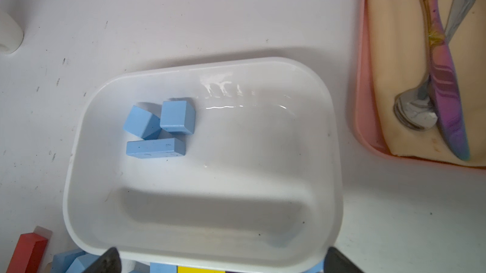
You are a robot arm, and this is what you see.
(1) Looking at this photo, what's the depth of the long blue building block seen at <160, 148> (centimeters)? Reply in plain English.
Solution: Maybe 22.3 cm.
(2) What's the z-distance of the white tray from the camera (centimeters)? Reply in plain English.
Solution: Somewhere near 21.9 cm.
